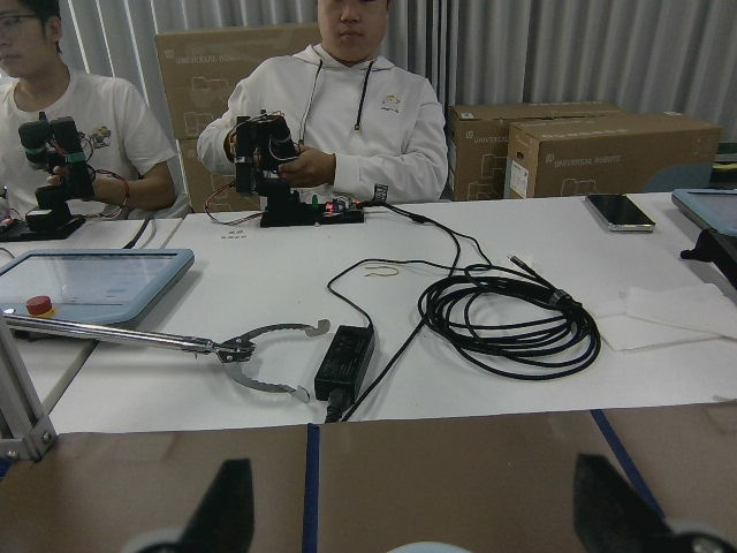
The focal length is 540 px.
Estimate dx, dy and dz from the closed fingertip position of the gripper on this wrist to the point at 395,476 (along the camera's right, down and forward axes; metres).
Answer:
(0.007, 0.091, 0.238)

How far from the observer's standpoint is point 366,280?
32.11 inches

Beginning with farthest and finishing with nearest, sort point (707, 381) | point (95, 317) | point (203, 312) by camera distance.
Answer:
point (203, 312)
point (95, 317)
point (707, 381)

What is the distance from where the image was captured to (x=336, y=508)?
0.376 m

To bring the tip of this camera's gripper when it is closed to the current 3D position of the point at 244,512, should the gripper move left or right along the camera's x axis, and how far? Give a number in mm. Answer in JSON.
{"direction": "left", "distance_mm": 44}

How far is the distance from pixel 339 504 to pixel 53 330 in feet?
1.512

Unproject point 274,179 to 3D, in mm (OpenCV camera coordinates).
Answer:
(-182, -184, 1011)

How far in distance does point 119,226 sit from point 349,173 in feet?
1.569

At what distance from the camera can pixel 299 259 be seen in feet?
2.891

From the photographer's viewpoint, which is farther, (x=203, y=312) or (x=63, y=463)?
(x=203, y=312)

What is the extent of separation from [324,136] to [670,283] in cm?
81.7

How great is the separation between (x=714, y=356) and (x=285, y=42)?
93.82 inches

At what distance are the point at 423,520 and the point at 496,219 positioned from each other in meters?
0.714

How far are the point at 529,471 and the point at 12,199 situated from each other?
4.827ft

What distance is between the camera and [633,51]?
3.052 m

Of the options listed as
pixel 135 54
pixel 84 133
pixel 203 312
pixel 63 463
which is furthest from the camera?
pixel 135 54

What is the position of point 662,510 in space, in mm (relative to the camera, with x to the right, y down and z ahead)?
(200, 160, 365)

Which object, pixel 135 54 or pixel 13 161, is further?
pixel 135 54

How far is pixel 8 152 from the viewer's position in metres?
1.306

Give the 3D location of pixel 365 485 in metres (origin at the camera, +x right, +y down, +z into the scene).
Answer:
(-0.004, 0.153, 0.392)

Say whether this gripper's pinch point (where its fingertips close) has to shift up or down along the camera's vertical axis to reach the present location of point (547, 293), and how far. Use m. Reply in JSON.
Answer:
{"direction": "up", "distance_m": 0.035}

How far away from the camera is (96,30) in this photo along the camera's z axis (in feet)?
9.160

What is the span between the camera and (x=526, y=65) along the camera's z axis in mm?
3047

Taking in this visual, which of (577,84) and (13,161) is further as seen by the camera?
(577,84)

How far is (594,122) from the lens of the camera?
2632 mm

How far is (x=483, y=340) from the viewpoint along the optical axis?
0.650 metres

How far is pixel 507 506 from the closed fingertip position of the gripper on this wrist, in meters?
0.251
